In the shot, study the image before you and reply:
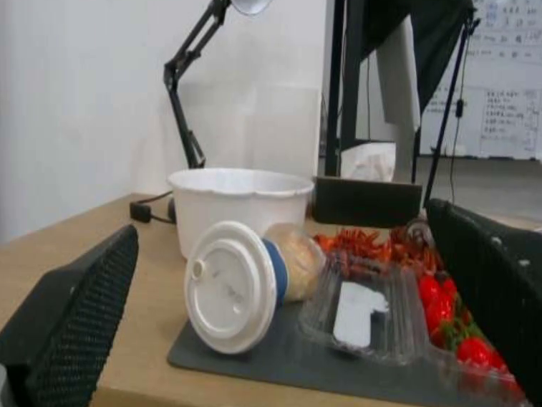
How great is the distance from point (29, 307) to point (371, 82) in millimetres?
2724

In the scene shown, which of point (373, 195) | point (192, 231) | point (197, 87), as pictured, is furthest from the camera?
point (197, 87)

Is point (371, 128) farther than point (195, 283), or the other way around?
point (371, 128)

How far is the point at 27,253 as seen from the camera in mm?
473

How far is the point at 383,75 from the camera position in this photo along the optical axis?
1.540 meters

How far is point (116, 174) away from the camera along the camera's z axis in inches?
35.45

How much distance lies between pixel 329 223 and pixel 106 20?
669 millimetres

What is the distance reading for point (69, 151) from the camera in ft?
2.958

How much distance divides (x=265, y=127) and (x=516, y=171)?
2.756 m

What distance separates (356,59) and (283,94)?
10.42 inches

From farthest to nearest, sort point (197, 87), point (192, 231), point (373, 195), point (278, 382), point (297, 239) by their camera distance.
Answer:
point (197, 87)
point (373, 195)
point (192, 231)
point (297, 239)
point (278, 382)

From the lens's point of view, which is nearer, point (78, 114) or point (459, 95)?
point (78, 114)

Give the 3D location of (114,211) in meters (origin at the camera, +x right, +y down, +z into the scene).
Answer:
(-0.336, 0.013, 0.732)

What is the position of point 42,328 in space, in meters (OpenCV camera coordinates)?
(-0.048, 0.020, 0.070)

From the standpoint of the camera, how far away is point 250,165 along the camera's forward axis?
860 millimetres

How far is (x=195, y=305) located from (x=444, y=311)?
0.775ft

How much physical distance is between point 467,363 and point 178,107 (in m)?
0.664

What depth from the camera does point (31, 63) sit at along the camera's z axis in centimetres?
87.7

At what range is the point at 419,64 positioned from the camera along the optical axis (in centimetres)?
129.6

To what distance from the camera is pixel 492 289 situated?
0.088m

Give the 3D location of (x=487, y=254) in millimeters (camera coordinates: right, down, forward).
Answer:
(54, 10, 89)

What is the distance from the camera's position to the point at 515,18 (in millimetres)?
2410

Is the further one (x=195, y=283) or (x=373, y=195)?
(x=373, y=195)
